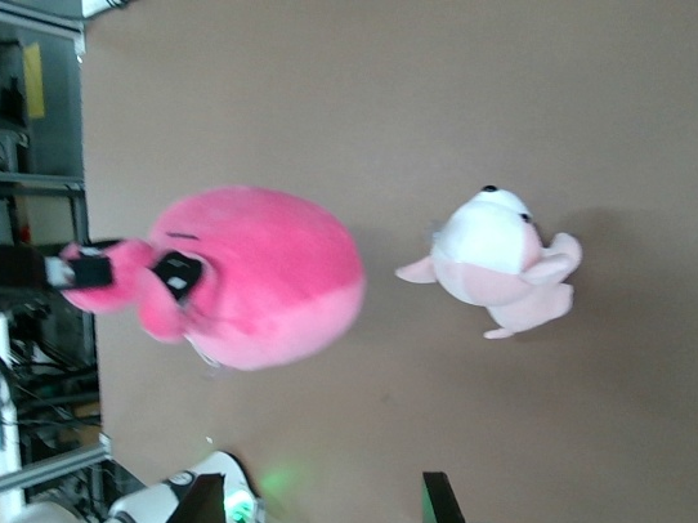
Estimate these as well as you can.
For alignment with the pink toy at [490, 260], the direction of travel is right.
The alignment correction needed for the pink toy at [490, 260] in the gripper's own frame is 13.5 cm right and 7.1 cm up.
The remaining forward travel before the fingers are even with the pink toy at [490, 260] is 29.4 cm.
